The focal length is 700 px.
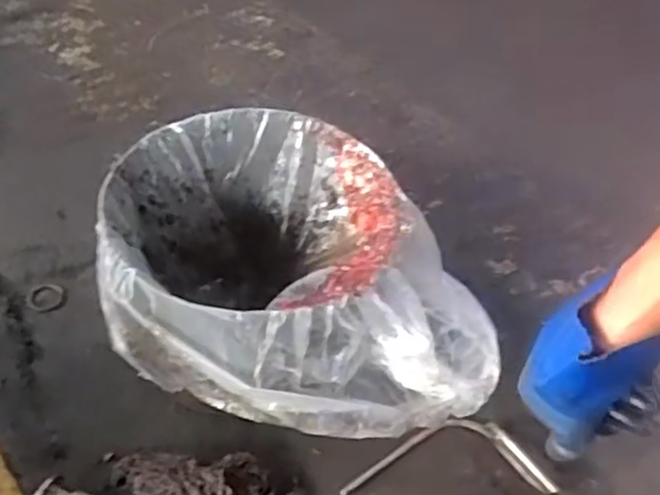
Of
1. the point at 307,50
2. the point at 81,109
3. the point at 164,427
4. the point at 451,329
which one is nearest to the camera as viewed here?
the point at 164,427

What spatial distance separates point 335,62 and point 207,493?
79.7 cm

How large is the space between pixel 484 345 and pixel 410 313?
0.136 metres

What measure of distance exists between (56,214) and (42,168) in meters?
0.100

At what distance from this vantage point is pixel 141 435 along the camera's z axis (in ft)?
2.258

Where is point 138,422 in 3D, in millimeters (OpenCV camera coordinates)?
(-196, 179, 699)

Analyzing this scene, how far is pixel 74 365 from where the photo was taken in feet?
2.385

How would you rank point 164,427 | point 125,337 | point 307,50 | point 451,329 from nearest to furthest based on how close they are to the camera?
point 125,337, point 164,427, point 451,329, point 307,50

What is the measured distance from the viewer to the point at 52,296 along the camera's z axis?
784 millimetres

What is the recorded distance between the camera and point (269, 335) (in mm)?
585

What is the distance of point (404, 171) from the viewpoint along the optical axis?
995 mm

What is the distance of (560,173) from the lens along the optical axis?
1.044 meters

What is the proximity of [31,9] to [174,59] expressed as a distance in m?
0.299

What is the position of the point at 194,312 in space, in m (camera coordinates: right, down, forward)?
(-0.114, 0.055, 0.580)

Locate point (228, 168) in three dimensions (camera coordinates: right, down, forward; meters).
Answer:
(-0.113, -0.088, 0.768)

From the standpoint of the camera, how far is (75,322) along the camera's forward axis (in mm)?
766

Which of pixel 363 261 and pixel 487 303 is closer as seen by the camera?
pixel 363 261

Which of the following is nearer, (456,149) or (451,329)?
(451,329)

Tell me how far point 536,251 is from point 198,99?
1.803 ft

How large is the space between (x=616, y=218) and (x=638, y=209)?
0.118 ft

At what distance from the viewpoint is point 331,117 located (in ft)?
3.703

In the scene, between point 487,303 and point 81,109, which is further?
point 81,109

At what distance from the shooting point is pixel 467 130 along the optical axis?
1.104m
